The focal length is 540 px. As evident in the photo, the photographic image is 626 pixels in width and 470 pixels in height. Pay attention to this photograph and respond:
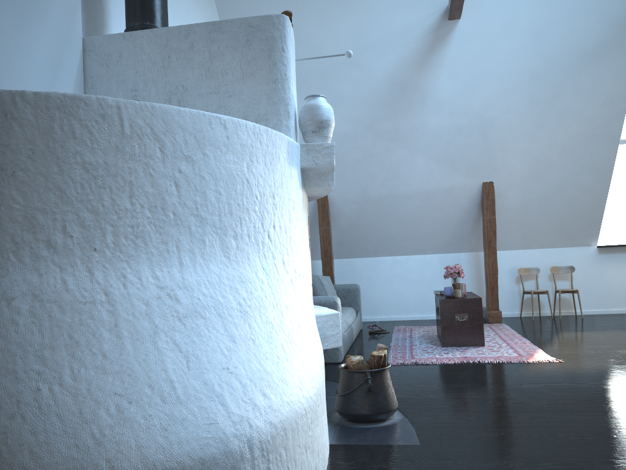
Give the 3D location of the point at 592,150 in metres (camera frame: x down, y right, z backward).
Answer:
(-1.05, 3.45, -6.71)

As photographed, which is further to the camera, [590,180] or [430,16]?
[590,180]

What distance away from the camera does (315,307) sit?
353cm

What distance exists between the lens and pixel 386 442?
2.84 metres

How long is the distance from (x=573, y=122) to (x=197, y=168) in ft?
18.9

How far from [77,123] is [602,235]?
23.7 metres

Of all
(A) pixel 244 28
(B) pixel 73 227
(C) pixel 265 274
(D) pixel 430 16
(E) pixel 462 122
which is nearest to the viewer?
(B) pixel 73 227

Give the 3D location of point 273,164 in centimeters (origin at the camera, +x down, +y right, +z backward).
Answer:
(-33, -18, -254)

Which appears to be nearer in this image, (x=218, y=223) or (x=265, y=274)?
(x=218, y=223)

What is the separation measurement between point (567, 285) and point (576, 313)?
408 mm

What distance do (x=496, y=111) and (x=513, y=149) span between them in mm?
601

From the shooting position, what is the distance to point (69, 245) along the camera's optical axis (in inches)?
73.0

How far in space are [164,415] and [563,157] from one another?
6.47m

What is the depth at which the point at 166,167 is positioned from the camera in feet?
6.77

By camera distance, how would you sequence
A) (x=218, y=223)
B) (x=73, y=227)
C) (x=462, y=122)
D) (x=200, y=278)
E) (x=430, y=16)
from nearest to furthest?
(x=73, y=227), (x=200, y=278), (x=218, y=223), (x=430, y=16), (x=462, y=122)

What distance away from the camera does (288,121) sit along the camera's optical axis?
9.59 feet

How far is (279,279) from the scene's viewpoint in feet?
7.98

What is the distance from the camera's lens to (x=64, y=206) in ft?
6.12

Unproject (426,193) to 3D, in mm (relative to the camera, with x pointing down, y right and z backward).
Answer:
(-559, 1535, -7340)

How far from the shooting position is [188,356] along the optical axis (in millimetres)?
1827

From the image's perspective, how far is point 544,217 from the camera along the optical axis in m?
7.40

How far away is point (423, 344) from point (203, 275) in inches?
162

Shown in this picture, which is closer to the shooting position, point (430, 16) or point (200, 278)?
point (200, 278)
